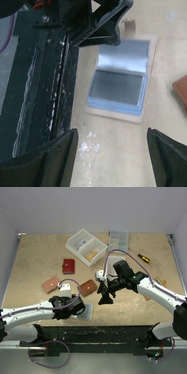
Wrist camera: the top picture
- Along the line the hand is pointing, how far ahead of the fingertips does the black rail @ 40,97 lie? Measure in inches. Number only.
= 5.5
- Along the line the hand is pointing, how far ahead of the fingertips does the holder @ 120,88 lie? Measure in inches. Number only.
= 5.2
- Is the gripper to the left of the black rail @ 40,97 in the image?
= No.
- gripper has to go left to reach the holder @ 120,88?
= No.
